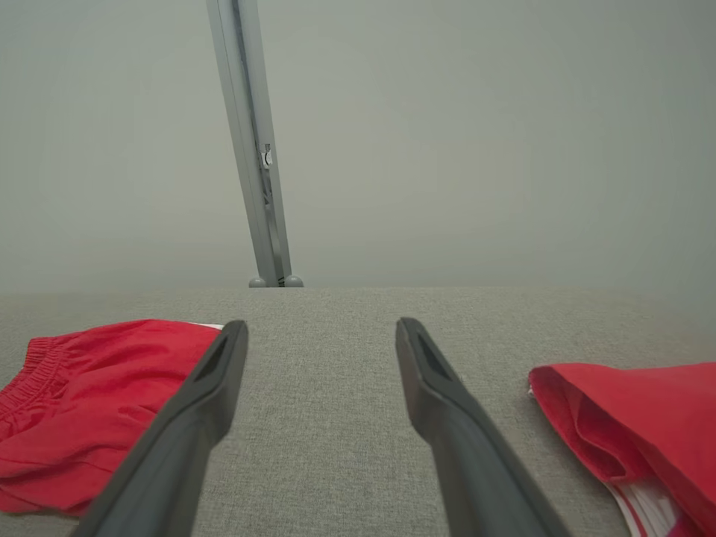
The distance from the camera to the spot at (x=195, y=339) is 27.1 centimeters.
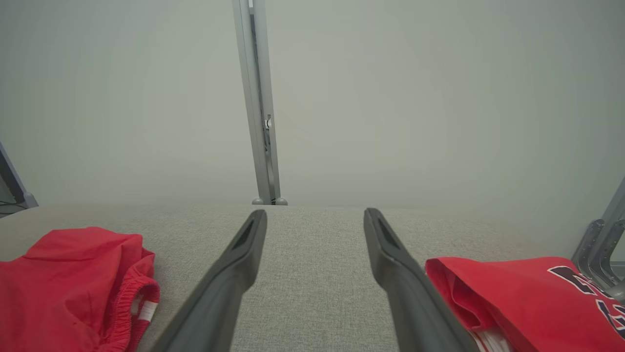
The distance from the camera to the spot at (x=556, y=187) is 64.3 centimeters.
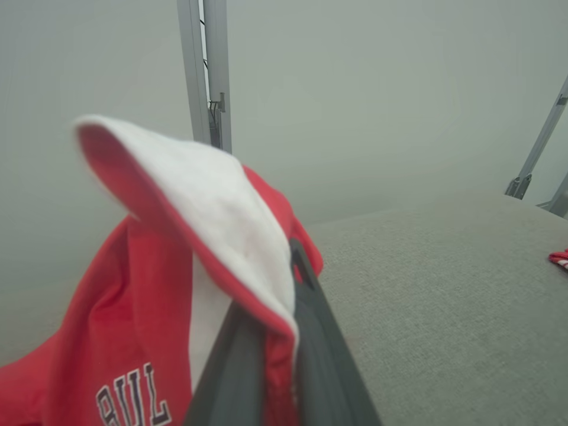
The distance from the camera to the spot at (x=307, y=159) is 67.2 centimeters.
